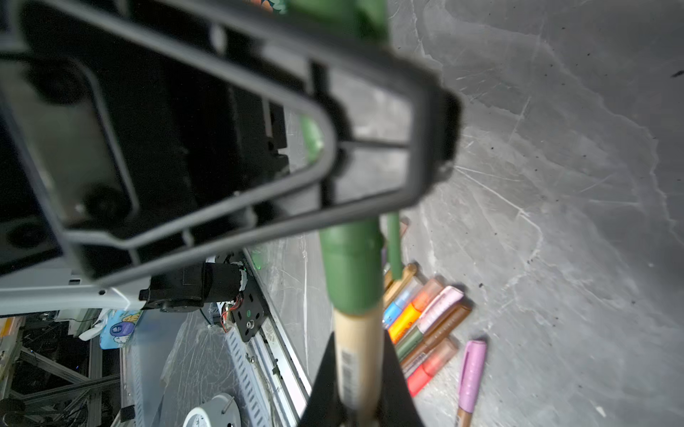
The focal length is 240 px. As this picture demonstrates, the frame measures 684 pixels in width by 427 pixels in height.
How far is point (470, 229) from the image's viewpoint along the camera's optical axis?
258mm

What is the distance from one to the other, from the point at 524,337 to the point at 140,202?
276mm

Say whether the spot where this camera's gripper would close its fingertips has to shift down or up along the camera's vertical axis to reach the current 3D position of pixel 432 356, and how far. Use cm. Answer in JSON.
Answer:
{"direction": "down", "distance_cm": 9.3}

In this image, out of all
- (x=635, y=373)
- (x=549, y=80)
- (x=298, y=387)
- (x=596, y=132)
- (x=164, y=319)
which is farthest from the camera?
(x=164, y=319)

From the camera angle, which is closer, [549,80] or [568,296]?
[568,296]

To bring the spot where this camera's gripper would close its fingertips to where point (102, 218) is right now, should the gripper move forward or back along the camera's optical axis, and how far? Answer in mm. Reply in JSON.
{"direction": "back", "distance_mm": 43}

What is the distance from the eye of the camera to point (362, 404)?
64mm

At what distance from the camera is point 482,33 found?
29.7cm

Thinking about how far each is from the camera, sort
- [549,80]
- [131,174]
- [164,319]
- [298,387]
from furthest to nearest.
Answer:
1. [164,319]
2. [298,387]
3. [549,80]
4. [131,174]

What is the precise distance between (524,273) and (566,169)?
0.098 m

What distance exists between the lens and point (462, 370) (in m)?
0.233

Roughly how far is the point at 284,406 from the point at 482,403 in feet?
0.874

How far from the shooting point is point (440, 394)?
0.241m

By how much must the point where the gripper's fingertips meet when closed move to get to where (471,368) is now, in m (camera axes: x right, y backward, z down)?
(0.106, -0.127, 0.091)

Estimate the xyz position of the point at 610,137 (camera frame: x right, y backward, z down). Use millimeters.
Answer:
(220, -209, -56)

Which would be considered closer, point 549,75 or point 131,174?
point 131,174

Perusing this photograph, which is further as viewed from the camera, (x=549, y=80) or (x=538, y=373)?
(x=549, y=80)

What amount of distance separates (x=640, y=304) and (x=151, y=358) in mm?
874

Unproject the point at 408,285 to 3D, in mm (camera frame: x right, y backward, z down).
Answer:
(58, -272, 84)

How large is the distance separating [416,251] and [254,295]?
0.297m

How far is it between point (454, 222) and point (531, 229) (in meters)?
0.069

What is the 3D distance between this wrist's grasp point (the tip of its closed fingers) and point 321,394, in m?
0.032

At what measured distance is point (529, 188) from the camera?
234 millimetres

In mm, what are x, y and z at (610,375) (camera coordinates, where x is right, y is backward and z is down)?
(189, -179, 120)

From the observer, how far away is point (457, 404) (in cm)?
23.1

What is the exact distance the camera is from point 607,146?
0.208 m

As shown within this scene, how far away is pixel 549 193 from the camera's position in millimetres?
225
